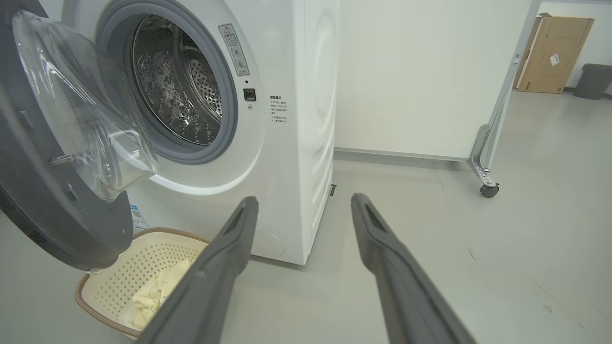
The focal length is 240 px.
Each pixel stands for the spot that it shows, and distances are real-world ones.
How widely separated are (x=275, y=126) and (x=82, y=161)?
26.8 cm

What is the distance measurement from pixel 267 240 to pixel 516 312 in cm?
60.7

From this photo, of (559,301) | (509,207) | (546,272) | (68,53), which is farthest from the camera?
(509,207)

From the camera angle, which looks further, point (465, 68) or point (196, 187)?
point (465, 68)

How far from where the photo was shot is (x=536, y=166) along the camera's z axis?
3.485ft

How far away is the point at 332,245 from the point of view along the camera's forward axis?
2.364ft

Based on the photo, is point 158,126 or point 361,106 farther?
point 361,106

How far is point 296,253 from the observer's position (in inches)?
23.72

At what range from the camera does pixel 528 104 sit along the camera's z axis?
1.874 metres

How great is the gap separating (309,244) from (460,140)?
2.643 feet

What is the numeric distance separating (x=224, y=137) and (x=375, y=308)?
512 mm

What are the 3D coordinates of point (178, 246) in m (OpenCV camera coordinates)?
(-0.322, 0.193, 0.609)

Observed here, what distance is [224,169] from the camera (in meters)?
0.543

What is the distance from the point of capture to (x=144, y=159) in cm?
36.8

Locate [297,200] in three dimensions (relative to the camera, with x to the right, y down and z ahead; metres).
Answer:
(-0.014, 0.063, 0.508)

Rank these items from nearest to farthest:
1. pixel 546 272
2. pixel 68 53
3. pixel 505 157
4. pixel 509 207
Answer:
pixel 68 53, pixel 546 272, pixel 509 207, pixel 505 157

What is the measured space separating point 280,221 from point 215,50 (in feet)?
1.211

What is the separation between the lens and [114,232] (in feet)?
1.005

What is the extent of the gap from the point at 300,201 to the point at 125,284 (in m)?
0.475

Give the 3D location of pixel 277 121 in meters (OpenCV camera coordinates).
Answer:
(-0.047, -0.088, 0.420)

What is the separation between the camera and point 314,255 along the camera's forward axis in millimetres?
686

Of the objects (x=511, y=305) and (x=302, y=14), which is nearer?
(x=302, y=14)

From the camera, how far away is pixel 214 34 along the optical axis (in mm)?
386
